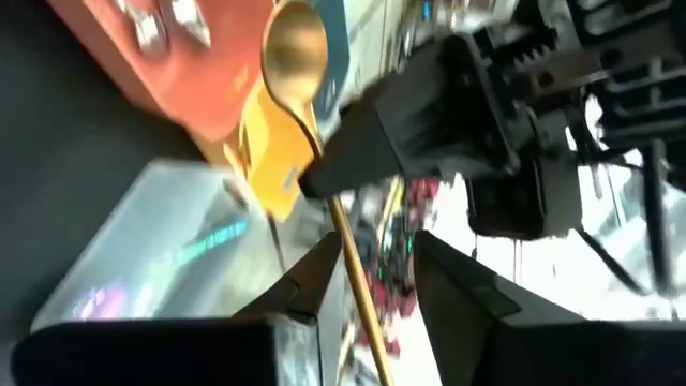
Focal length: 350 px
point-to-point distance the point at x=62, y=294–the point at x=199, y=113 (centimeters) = 17.6
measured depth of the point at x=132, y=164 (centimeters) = 30.6
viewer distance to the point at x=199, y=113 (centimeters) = 29.2
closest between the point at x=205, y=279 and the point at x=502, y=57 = point at x=502, y=57
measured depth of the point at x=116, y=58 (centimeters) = 22.1
